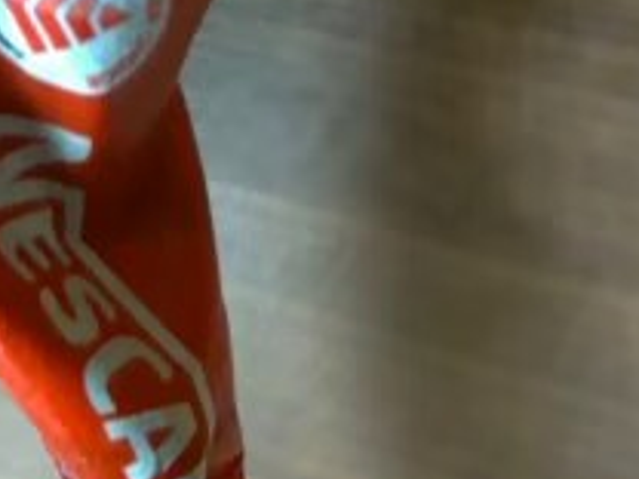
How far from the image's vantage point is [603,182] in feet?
0.338

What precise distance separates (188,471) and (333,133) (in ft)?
0.142

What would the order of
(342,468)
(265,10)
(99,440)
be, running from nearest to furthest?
(99,440)
(265,10)
(342,468)

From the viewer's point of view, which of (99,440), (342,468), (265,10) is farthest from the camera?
(342,468)

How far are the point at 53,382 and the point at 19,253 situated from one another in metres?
0.011

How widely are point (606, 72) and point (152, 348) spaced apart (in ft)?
0.165

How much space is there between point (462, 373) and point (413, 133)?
0.029 metres

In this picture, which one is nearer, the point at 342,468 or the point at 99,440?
the point at 99,440

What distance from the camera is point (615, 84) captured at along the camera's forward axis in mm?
98

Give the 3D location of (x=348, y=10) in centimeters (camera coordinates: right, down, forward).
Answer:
(0.3, -2.4, 10.3)

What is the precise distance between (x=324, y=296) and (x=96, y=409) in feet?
0.151

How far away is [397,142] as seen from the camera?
0.354 feet

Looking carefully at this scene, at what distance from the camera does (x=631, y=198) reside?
0.337ft

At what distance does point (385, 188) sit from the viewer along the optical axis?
0.111 metres

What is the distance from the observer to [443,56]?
102 millimetres

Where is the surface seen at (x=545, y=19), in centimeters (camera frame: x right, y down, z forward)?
(2.1, -2.1, 9.8)

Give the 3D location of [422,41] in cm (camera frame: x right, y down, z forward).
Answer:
(1.0, -2.0, 10.2)

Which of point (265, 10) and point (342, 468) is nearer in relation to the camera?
point (265, 10)

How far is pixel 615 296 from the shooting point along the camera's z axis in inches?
4.24

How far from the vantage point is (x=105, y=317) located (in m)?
0.077

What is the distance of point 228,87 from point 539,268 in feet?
0.126

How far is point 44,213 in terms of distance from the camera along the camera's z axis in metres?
0.074
